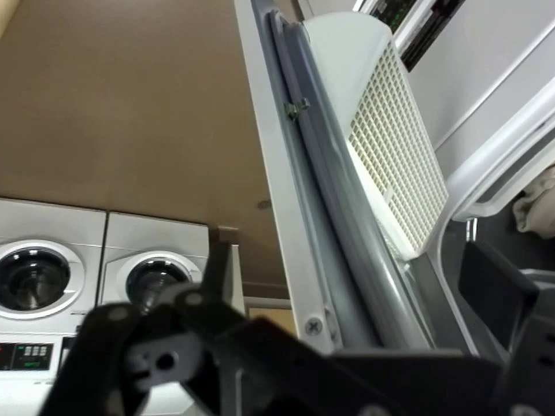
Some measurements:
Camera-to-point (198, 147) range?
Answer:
Approx. 8.4 feet.
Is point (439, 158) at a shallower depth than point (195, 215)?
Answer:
Yes.
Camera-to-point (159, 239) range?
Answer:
Approx. 9.6 feet.
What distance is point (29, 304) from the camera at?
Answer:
Approx. 7.8 feet.
